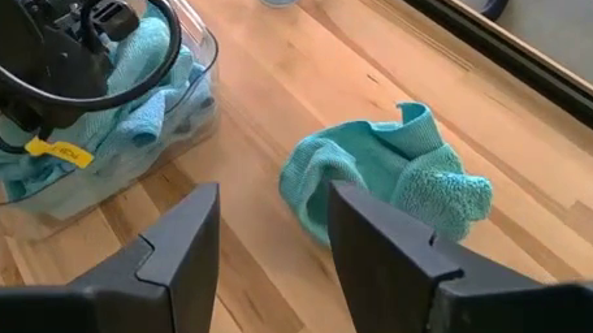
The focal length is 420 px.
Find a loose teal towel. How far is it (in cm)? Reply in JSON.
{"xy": [386, 173], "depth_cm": 33.2}
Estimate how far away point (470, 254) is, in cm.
6.7
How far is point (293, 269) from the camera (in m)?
0.36
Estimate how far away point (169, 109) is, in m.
0.35
